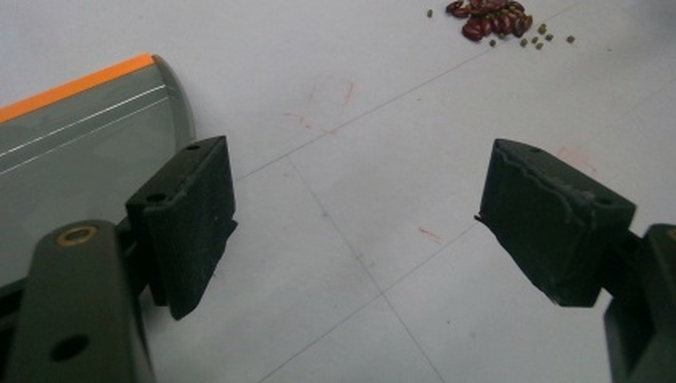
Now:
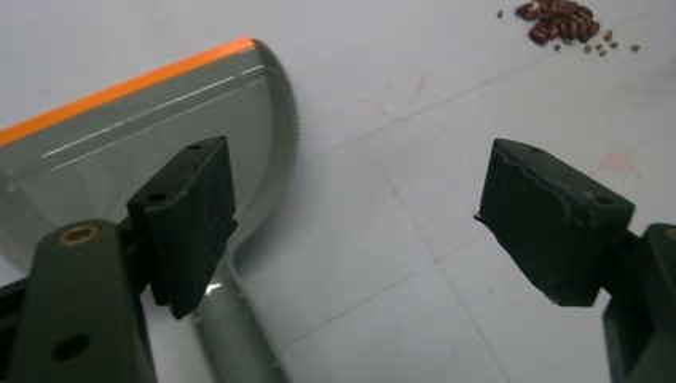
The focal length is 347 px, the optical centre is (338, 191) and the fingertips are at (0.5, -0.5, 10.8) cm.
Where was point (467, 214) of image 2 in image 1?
[414, 233]
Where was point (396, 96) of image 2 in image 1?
[322, 106]
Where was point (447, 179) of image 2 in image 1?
[386, 194]
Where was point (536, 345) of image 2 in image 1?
out of view
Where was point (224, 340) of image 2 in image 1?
out of view
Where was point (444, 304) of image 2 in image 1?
[393, 345]
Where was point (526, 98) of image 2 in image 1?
[466, 97]
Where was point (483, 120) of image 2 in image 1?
[422, 124]
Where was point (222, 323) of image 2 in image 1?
out of view
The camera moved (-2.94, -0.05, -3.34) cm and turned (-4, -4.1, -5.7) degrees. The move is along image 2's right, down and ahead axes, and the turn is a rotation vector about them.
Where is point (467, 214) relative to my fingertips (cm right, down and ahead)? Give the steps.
Same point in image 1: (414, 233)
Lens distortion: small
With the camera's turn undone = (414, 233) rotated by (4, 4.1, 5.7) degrees = (436, 218)
Disparity in x = 436 - 467 = -31 px
Pixels from centre = 436 - 338 = 98 px
Depth = (focal length * move right - pixels from centre * move ahead) / disparity = (347 * (-2.94) - 98 * (-3.34)) / (-31) = (-1020.18 - (-327.32)) / (-31) = -692.86 / (-31) = 22.4 cm
Right of the camera = (x - centre x) * depth / focal length = (467 - 338) * 22.4 / 347 = 8.3 cm
Down from the camera = (y - centre y) * depth / focal length = (214 - 191) * 22.4 / 347 = 1.5 cm
From the fingertips = (right, down, depth) - fingertips = (8.3, 1.5, 22.4) - (0.5, -0.5, 10.8) = (7.8, 2.0, 11.6) cm
Between the fingers? no
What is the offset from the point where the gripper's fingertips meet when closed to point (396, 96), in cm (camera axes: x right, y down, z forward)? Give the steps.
Same point in image 1: (322, 106)
Lens distortion: small
With the camera's turn undone = (322, 106) rotated by (4, 4.1, 5.7) degrees = (357, 80)
Disparity in x = 357 - 396 = -39 px
Pixels from centre = 357 - 338 = 19 px
Depth = (focal length * move right - pixels from centre * move ahead) / disparity = (347 * (-2.94) - 19 * (-3.34)) / (-39) = (-1020.18 - (-63.46)) / (-39) = -956.72 / (-39) = 24.5 cm
Right of the camera = (x - centre x) * depth / focal length = (396 - 338) * 24.5 / 347 = 4.1 cm
Down from the camera = (y - centre y) * depth / focal length = (96 - 191) * 24.5 / 347 = -6.7 cm
From the fingertips = (right, down, depth) - fingertips = (4.1, -6.7, 24.5) - (0.5, -0.5, 10.8) = (3.6, -6.2, 13.7) cm
Between the fingers? no
